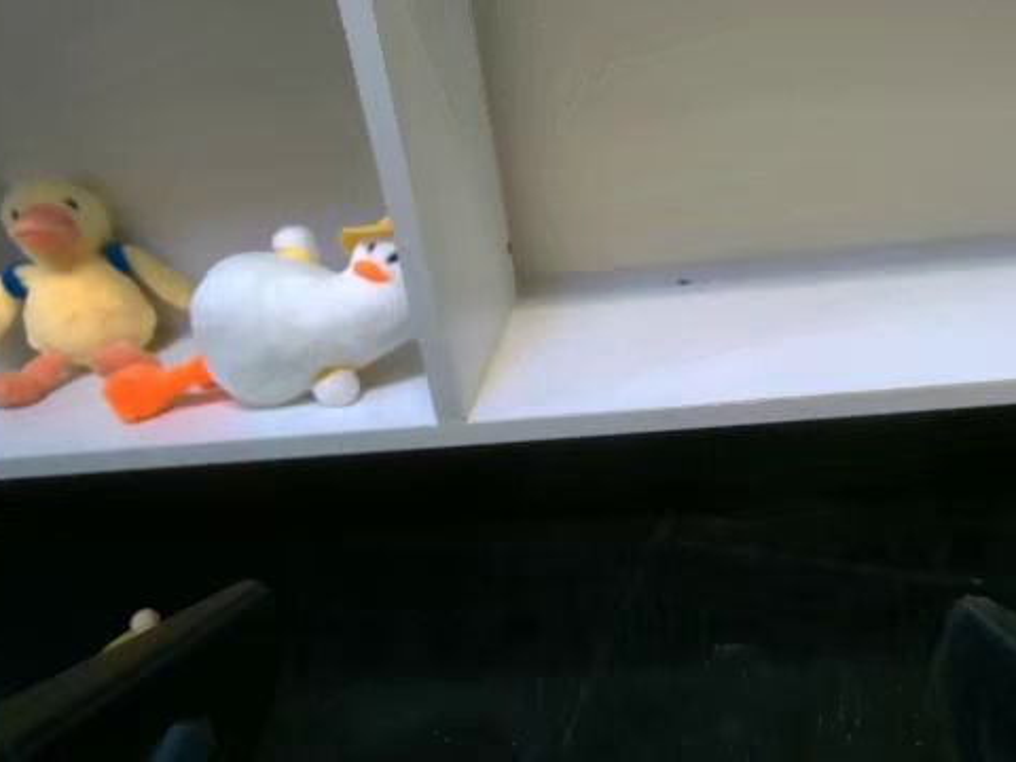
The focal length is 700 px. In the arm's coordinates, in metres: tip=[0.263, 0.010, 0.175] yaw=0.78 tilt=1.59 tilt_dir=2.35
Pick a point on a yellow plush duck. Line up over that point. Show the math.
Yellow plush duck: pixel (75, 286)
Spot straight below the gripper: below the picture
Error right in the picture ≈ -0.321 m
Error up in the picture ≈ 0.302 m
Picture right, in the arm's axes = (cos(yaw), sin(yaw)) = (cos(0.78), sin(0.78)) = (0.711, 0.703)
Picture up, in the arm's axes = (-sin(yaw), cos(yaw)) = (-0.703, 0.711)
Move = error right · picture right + error up · picture up = -0.321 · (0.711, 0.703) + 0.302 · (-0.703, 0.711) = (-0.441, -0.011) m
Goal = tip + move = (0.263, 0.010) + (-0.441, -0.011) = (-0.178, -0.001) m
Length of the move = √((-0.441)² + (-0.011)²) = 0.441 m
Already lined up (within 0.02 m)? 0.441 ≥ 0.02, so no
